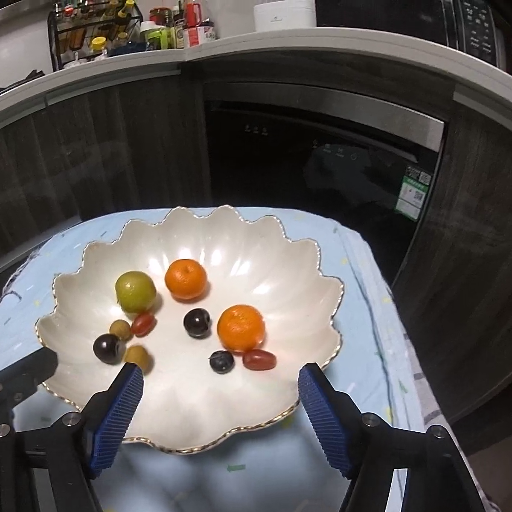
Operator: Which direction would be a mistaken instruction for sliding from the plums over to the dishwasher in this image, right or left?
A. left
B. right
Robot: A
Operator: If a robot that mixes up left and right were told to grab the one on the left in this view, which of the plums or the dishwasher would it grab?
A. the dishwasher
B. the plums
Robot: A
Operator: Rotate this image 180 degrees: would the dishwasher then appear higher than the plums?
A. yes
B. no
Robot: B
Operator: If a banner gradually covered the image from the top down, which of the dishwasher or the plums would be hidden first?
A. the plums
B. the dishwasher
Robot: B
